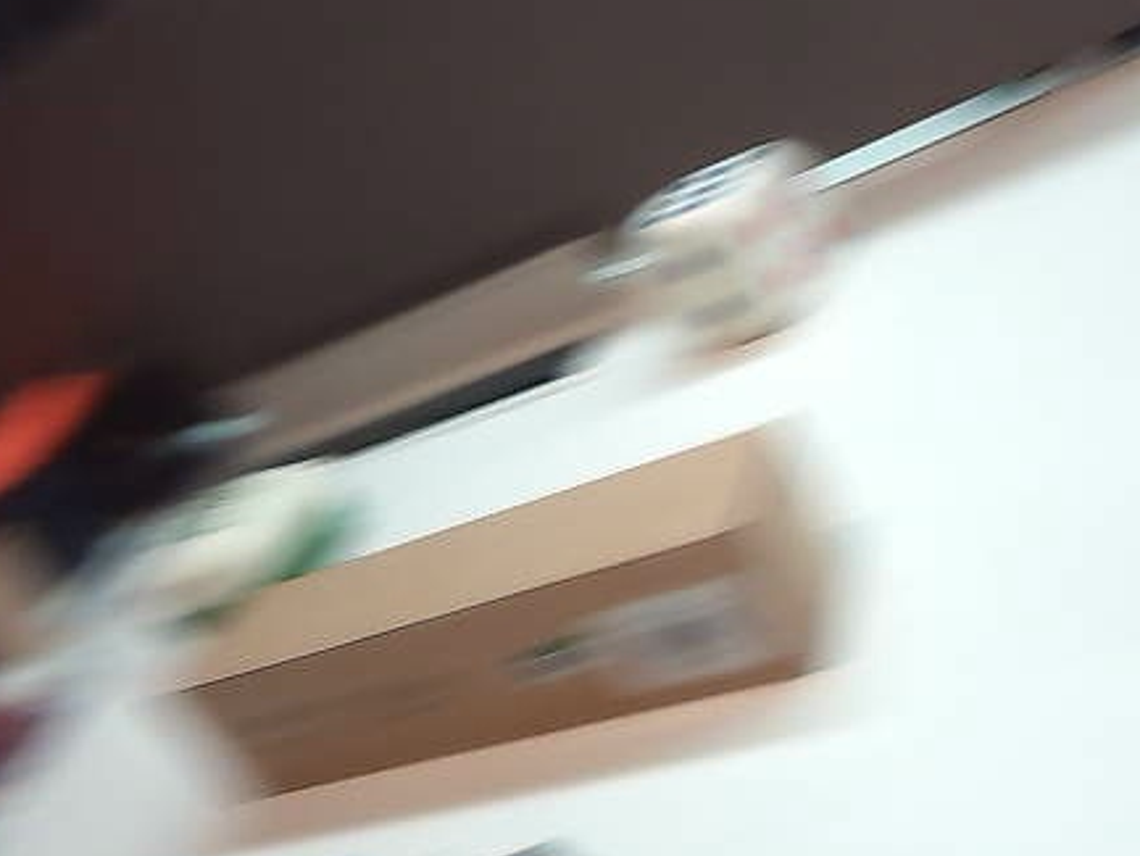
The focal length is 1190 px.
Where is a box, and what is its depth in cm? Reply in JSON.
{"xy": [656, 586], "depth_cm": 41.8}
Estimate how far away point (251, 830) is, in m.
0.524
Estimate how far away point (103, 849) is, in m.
0.577
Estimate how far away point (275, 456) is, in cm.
96.8
